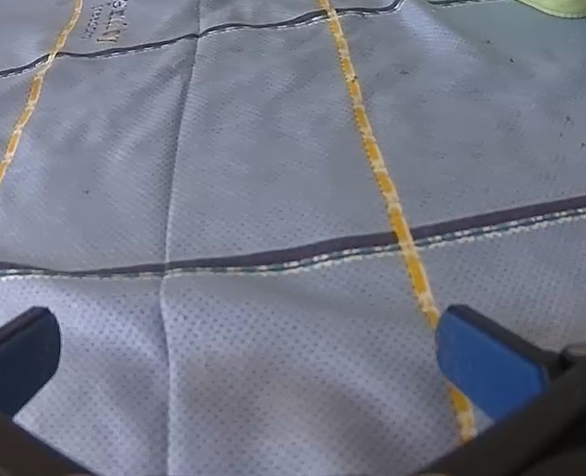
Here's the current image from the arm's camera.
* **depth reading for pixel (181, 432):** 15.6 centimeters
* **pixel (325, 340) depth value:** 17.0 centimeters
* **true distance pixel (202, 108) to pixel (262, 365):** 13.4 centimeters
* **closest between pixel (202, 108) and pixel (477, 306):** pixel (477, 306)
